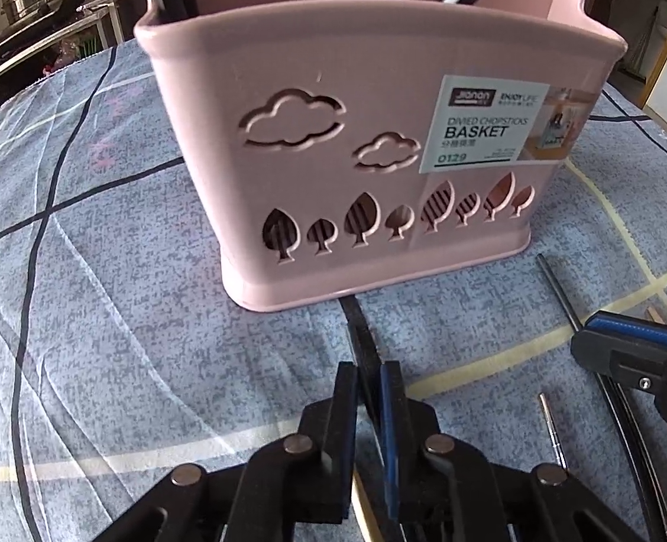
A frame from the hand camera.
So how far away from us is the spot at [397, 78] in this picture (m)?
0.077 m
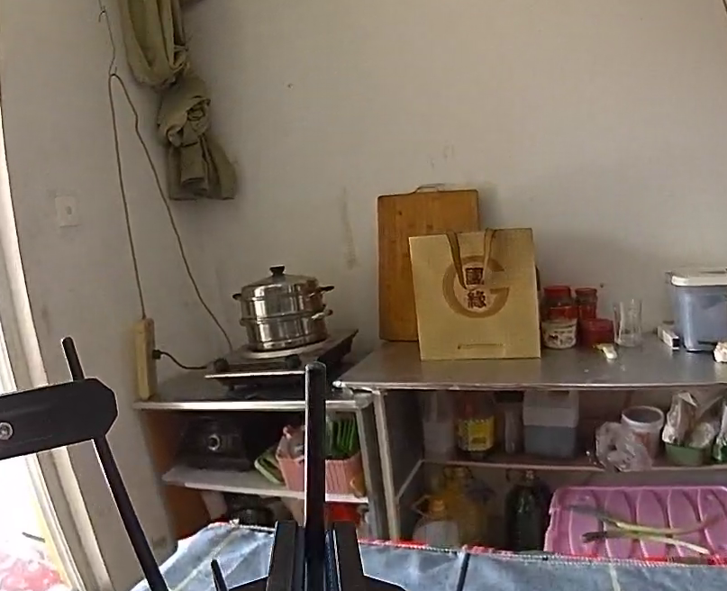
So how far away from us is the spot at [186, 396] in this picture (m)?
1.477 m
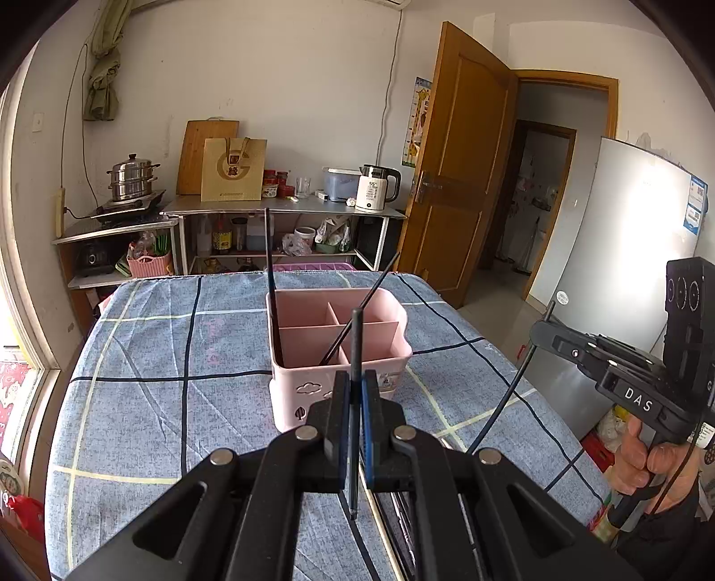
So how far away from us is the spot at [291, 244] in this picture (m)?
1.551 m
